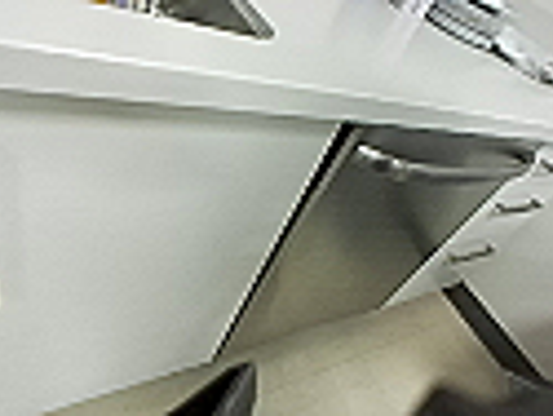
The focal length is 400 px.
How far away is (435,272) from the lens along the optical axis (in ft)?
4.39

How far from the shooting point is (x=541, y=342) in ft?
4.43

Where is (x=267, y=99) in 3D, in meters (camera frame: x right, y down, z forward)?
(-0.009, -0.123, 0.456)

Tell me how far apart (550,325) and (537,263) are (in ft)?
0.72

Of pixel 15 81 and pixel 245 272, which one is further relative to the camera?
pixel 245 272

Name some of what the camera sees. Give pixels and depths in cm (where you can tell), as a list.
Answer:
- dishwasher (364,250)
- horizontal bar handle (435,170): 63.5 cm

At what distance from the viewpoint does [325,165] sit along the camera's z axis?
617mm

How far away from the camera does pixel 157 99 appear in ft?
1.33

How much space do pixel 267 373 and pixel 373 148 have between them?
0.81m

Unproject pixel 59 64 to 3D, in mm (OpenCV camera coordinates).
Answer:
(-175, -117, 340)

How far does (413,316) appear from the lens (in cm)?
150.9

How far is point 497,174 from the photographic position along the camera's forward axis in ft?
2.51

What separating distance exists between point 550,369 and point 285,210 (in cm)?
129.1

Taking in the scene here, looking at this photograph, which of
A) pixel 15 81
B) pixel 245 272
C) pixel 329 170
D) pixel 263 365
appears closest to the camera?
pixel 15 81

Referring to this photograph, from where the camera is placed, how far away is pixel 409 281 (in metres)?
1.27

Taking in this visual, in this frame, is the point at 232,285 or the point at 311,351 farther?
the point at 311,351

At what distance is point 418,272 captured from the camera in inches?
48.84

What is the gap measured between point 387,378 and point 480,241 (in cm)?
54.4
